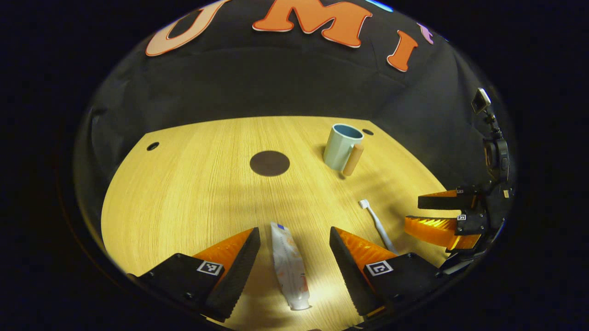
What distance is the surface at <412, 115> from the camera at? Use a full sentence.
The estimated depth of the surface at <412, 115> from the camera is 48.9 cm.

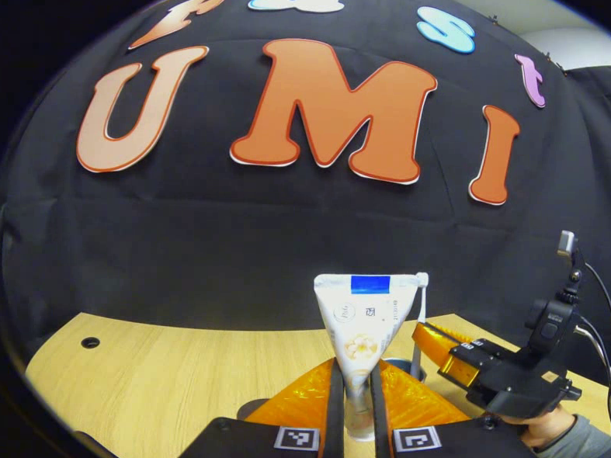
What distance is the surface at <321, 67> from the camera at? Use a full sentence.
The estimated depth of the surface at <321, 67> from the camera is 38.6 cm.

